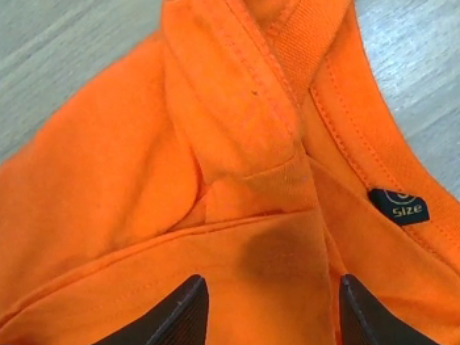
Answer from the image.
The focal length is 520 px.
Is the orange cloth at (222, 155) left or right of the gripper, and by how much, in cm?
Should be 1.5 centimetres left.
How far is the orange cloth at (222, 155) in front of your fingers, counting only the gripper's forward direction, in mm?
Roughly 36 millimetres.
